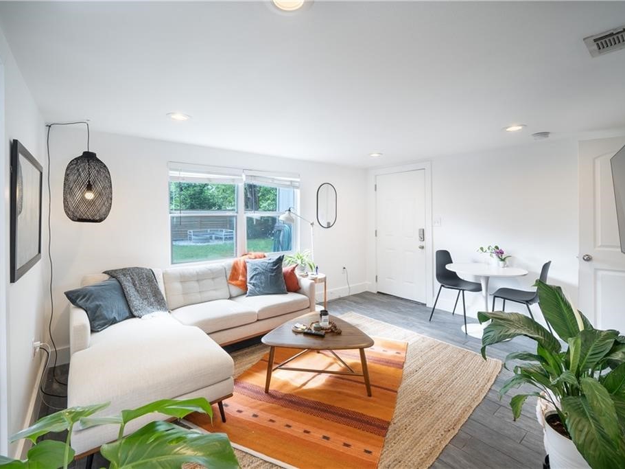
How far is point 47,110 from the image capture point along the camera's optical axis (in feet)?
7.88

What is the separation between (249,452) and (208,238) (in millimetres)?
2542

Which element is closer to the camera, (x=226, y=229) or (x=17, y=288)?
(x=17, y=288)

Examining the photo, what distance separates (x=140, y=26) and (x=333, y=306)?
395cm

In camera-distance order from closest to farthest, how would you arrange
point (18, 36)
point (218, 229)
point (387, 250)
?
1. point (18, 36)
2. point (218, 229)
3. point (387, 250)

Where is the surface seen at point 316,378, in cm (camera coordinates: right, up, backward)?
(3, -121, -256)

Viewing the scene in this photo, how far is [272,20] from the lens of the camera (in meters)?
1.33

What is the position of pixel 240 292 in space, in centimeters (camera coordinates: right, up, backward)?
(-84, -68, -354)

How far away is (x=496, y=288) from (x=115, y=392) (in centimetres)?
407

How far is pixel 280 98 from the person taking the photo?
7.10 feet

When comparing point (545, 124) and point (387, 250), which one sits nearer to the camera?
point (545, 124)

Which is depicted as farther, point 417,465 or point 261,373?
point 261,373

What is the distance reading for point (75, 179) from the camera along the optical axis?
2429 mm

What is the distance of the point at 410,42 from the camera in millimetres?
1480

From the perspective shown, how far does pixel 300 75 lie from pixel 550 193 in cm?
327

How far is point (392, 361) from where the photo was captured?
112 inches

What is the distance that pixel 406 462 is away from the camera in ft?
5.51

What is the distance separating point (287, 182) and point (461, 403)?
10.8 feet

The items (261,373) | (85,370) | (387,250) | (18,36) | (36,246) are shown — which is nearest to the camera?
(18,36)

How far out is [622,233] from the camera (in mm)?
2078

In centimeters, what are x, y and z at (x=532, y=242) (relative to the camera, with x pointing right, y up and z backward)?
(261, -10, -361)

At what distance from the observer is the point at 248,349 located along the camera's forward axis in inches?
124

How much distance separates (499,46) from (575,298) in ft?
10.1
